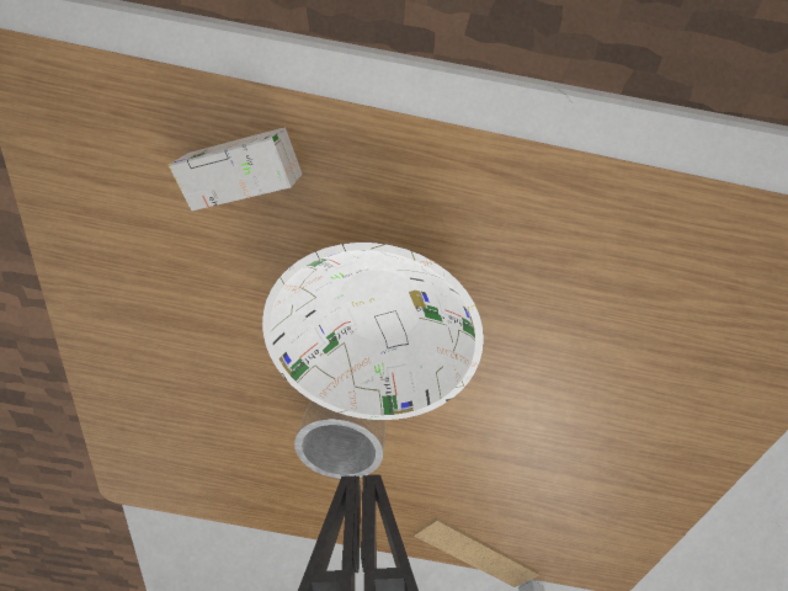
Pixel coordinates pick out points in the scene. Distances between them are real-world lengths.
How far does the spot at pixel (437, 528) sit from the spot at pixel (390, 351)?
20.1 centimeters.

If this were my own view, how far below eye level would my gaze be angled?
57 degrees.

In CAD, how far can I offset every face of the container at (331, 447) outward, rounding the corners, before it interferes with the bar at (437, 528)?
10.9 centimeters.

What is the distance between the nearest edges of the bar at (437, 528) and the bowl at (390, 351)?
16.6 centimeters.

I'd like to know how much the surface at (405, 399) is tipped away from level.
57 degrees.

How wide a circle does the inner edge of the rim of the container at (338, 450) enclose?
4.9 centimeters.

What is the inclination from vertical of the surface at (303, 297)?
42 degrees.

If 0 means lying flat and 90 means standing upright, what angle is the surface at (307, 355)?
50 degrees.

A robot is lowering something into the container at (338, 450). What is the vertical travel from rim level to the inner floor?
3.0 centimeters.

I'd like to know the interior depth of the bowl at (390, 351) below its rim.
3.4 centimeters.

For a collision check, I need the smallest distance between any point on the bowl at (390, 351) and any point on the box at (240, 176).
3.3 centimeters.

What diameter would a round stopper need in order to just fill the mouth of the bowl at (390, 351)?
10.8 centimeters.

